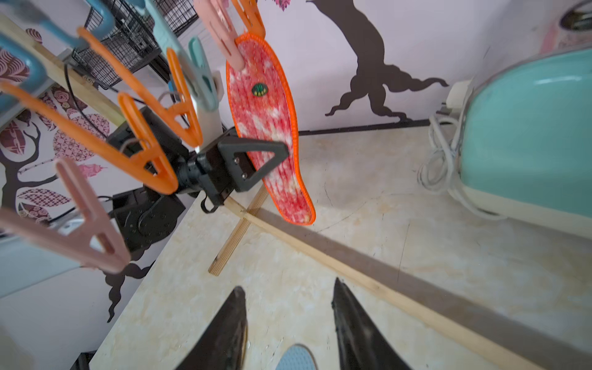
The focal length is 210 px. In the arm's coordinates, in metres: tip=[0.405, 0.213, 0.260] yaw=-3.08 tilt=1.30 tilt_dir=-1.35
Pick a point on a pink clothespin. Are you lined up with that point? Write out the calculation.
Pink clothespin: pixel (229, 47)
Spot straight below the gripper: (392, 362)
Offset right in the image ≈ -0.023 m
Offset up in the image ≈ 0.175 m
Image right, in the arm's axes = (cos(yaw), sin(yaw)) = (cos(-3.08), sin(-3.08)) = (-0.998, -0.062)
Image up, in the arm's axes = (-sin(yaw), cos(yaw)) = (0.062, -0.998)
Move = offset right · image right + offset up · image up = -0.023 · (-0.998, -0.062) + 0.175 · (0.062, -0.998) = (0.034, -0.173) m
New position = tip + move = (0.405, 0.213) + (0.034, -0.173) = (0.439, 0.040) m
Length of the move = √(0.034² + (-0.173)²) = 0.176 m
Lined up (within 0.02 m)? 0.176 ≥ 0.02, so no
